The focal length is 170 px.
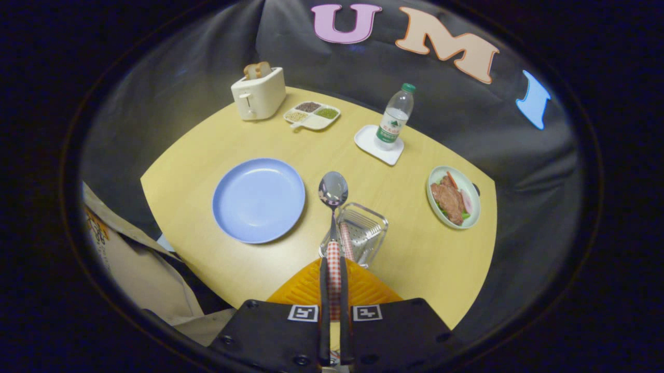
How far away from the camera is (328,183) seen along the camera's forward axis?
234 millimetres

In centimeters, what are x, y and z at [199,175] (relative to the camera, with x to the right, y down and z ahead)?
(-39.0, -5.9, 37.2)

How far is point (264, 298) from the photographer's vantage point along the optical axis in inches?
9.65

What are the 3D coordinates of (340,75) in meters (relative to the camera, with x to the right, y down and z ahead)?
(0.019, -0.578, 0.561)

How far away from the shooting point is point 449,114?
1.477ft

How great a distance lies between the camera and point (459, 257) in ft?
1.021

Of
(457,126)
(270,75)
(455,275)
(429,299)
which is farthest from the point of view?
(457,126)

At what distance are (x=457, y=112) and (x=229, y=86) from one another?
112.5 centimetres

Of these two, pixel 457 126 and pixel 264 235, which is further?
pixel 457 126

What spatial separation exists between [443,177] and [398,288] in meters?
0.345

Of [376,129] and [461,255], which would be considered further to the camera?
[376,129]

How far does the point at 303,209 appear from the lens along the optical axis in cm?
35.2

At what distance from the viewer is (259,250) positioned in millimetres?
296

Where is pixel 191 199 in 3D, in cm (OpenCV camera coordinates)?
(-38.8, 1.9, 33.3)

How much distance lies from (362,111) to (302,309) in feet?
2.232

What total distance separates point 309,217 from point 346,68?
0.669 meters

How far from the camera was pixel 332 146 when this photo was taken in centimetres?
45.7

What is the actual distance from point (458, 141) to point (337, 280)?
0.699 meters

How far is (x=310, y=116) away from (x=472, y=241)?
2.159 feet

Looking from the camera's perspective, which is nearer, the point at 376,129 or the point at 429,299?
the point at 429,299

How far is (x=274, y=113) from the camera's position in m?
0.507

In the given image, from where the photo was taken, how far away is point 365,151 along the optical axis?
0.459 m

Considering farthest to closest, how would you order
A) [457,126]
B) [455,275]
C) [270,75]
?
1. [457,126]
2. [270,75]
3. [455,275]
